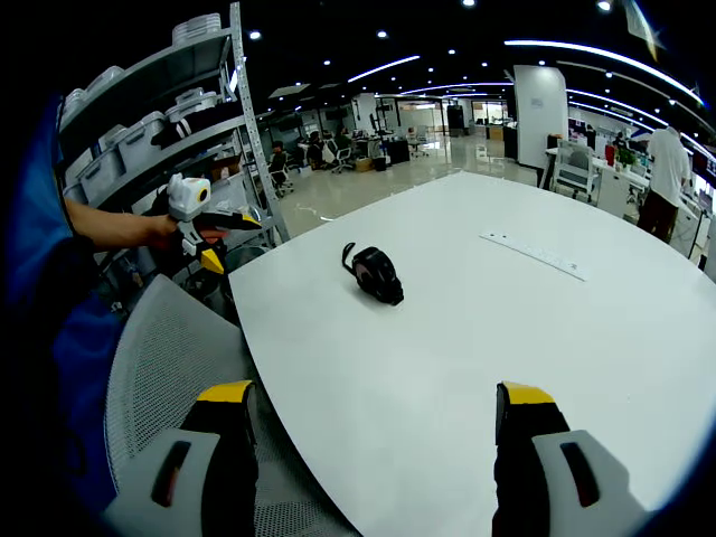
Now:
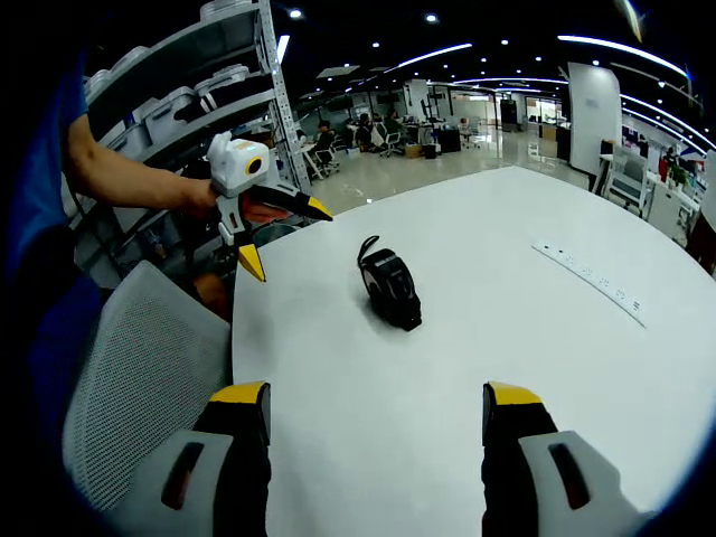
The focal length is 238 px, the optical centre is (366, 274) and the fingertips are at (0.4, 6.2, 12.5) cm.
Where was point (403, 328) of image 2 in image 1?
[390, 304]
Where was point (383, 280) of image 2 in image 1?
[374, 268]
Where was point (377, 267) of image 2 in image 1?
[368, 260]
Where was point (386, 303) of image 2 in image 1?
[377, 285]
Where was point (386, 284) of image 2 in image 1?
[376, 271]
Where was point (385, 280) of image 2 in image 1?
[375, 268]
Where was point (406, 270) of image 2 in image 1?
[388, 259]
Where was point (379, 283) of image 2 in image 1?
[371, 271]
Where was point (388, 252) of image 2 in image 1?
[373, 248]
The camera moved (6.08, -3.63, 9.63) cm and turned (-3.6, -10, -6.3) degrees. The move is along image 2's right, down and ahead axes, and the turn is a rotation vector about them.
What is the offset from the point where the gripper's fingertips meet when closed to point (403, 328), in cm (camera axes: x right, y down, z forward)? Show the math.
In image 1: (390, 304)
Lens distortion: small
With the camera's turn undone = (390, 304) rotated by (3.6, 10, 6.3) degrees = (430, 294)
Shift in y = 294 - 328 = -34 px
Pixels from centre = 294 - 274 = 20 px
Depth = (focal length * move down - pixels from centre * move ahead) / shift = (238 * (-3.63) - 20 * 9.63) / (-34) = (-863.94 - 192.6) / (-34) = -1056.54 / (-34) = 31.1 cm
Right of the camera ~ 5.0 cm
Down from the camera ~ 7.3 cm
Offset = (right, down, depth) - fingertips = (5.0, 7.3, 31.1) - (0.4, 6.2, 12.5) = (4.6, 1.1, 18.6) cm
Between the fingers? no
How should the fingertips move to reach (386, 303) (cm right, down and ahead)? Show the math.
In image 1: (377, 285)
Lens distortion: small
With the camera's turn undone = (377, 285) rotated by (3.6, 10, 6.3) degrees = (419, 274)
Shift in x = 419 - 386 = 33 px
Pixels from centre = 419 - 366 = 53 px
Depth = (focal length * move right - pixels from centre * move ahead) / shift = (238 * 6.08 - 53 * 9.63) / 33 = (1447.04 - 510.39) / 33 = 936.65 / 33 = 28.4 cm
Right of the camera = (x - centre x) * depth / focal length = (386 - 366) * 28.4 / 238 = 2.4 cm
Down from the camera = (y - centre y) * depth / focal length = (303 - 274) * 28.4 / 238 = 3.5 cm
Offset = (right, down, depth) - fingertips = (2.4, 3.5, 28.4) - (0.4, 6.2, 12.5) = (2.0, -2.7, 15.9) cm
Between the fingers? no
